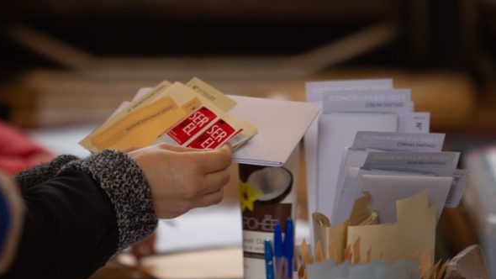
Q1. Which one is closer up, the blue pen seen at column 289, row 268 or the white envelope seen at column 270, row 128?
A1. the blue pen

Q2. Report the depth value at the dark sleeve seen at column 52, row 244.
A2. 153 centimetres

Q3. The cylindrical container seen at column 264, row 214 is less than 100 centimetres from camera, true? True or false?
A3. false

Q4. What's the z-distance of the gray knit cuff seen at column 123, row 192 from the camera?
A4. 158 centimetres

